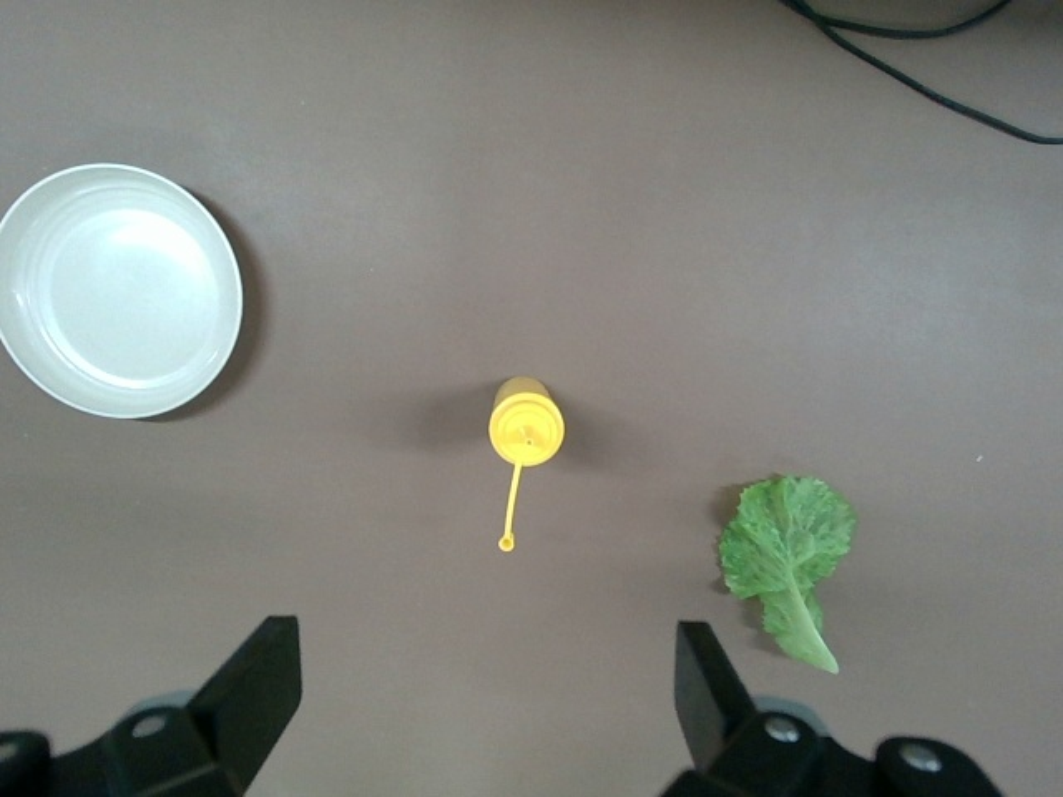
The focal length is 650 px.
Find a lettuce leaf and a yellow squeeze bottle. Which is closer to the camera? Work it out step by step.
Lettuce leaf: at (786, 540), depth ≈ 54.9 cm
Yellow squeeze bottle: at (527, 419), depth ≈ 39.8 cm
Depths: 39.8 < 54.9
Closer to the camera: yellow squeeze bottle
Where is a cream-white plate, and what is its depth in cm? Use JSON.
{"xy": [117, 289], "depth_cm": 52.4}
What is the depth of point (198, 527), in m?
0.56
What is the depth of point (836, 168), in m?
0.53
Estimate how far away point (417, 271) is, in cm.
53.4
